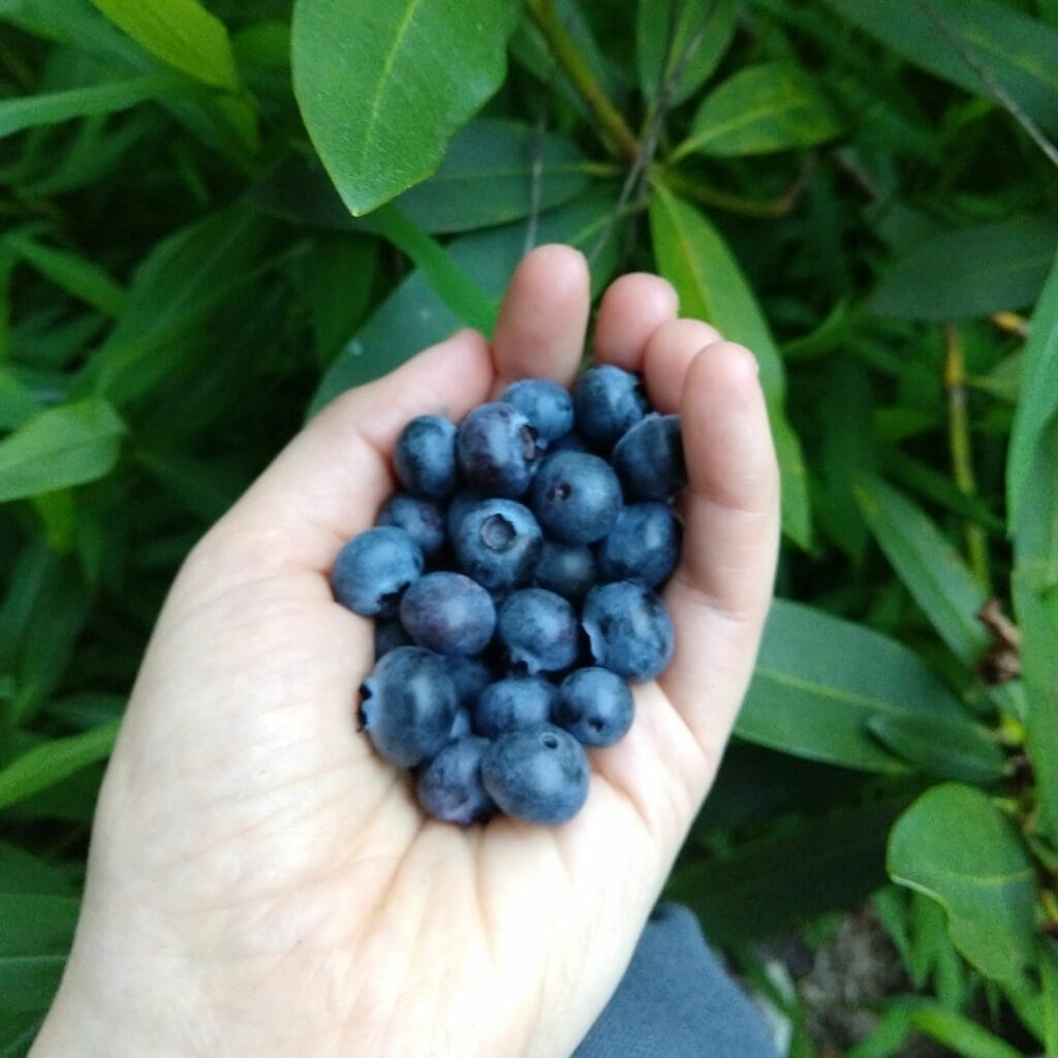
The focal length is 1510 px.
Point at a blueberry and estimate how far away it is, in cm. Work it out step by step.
Pixel: (408, 706)
Endpoints: (403, 767), (412, 647)
Apparent size = √((412 − 403)² + (767 − 647)²) = 120 px
Actual size ≈ 1.6 cm
Depth = focal length × actual size / apparent size = 1510 × 1.6 / 120 = 20.1 cm
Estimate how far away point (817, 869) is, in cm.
24.6
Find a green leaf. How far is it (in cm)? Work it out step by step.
Pixel: (736, 320)
Endpoints: (662, 187), (808, 539)
Apparent size = √((808 − 662)² + (539 − 187)²) = 381 px
Actual size ≈ 5.8 cm
Depth = focal length × actual size / apparent size = 1510 × 5.8 / 381 = 23.0 cm
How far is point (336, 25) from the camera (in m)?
0.171
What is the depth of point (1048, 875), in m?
0.211
